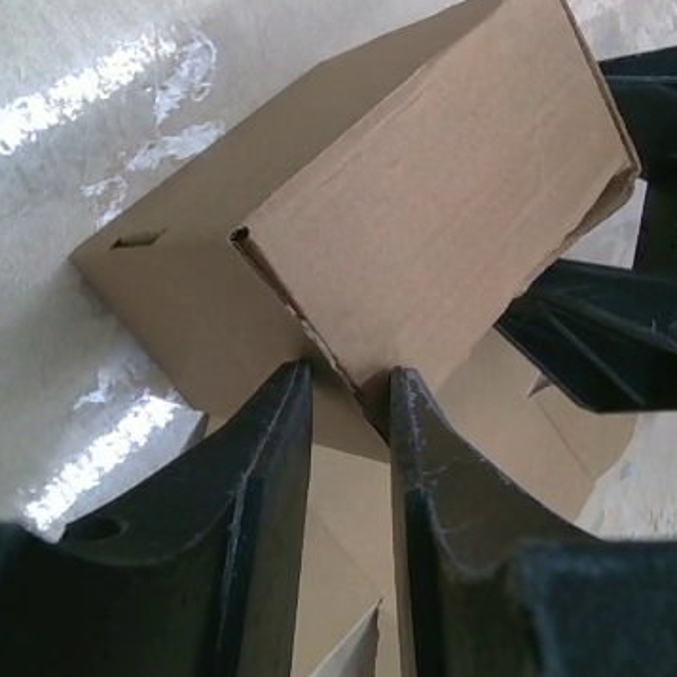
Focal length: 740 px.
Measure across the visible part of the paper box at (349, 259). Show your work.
Physical size ≈ 14.5 cm
Edges: (181, 391), (596, 68)
Apparent size = √((596 − 181)² + (391 − 68)²) = 526 px
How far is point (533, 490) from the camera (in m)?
0.310
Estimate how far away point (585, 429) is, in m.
0.332
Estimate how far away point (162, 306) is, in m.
0.178
